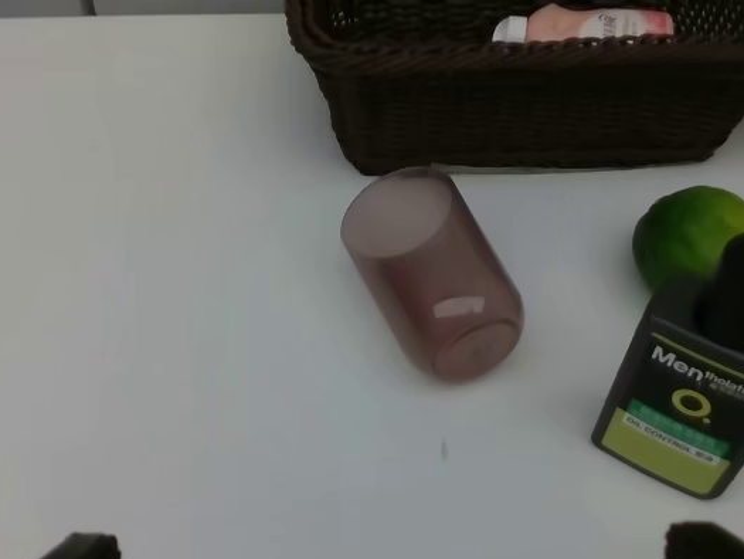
The arm sets a ruler down so it separates the green fruit at column 689, row 226 from the mauve cup. Which side of the ruler is the mauve cup on in the image, right or left?
Left

If the dark green black-capped bottle at column 714, row 368 is tapped gently on its right side as the camera sees it, so it shifts a bit, are the mauve cup and the dark green black-capped bottle at column 714, row 368 closer together or further apart afterwards?
Closer together

